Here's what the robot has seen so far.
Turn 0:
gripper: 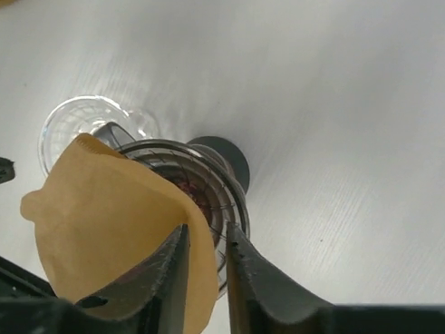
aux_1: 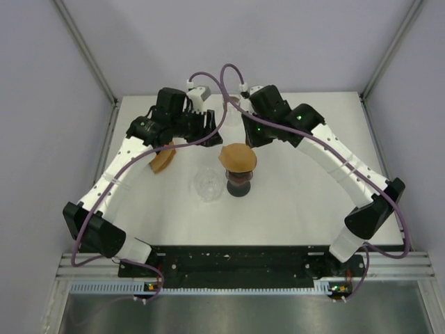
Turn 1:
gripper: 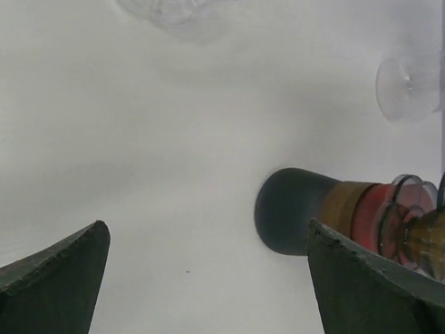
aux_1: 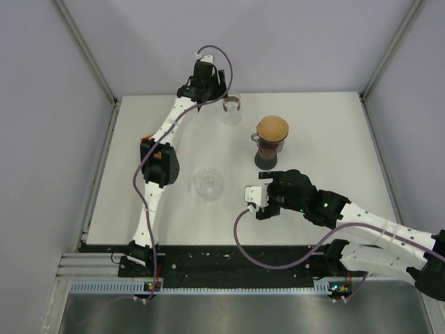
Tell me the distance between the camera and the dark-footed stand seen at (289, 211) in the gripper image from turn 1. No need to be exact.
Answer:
32cm
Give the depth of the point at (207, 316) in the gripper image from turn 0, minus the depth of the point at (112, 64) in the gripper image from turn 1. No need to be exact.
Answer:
-10cm
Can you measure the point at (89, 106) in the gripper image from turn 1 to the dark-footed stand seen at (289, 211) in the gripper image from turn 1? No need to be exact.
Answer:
19cm
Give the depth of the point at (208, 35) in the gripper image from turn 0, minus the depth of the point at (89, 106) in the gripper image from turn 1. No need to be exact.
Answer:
14cm
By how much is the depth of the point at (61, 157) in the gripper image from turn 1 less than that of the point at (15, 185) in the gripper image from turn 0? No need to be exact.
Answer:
19cm
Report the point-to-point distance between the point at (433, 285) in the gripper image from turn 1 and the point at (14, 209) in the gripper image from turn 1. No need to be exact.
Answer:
24cm
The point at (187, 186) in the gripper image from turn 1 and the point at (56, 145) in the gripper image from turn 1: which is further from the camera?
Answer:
the point at (187, 186) in the gripper image from turn 1
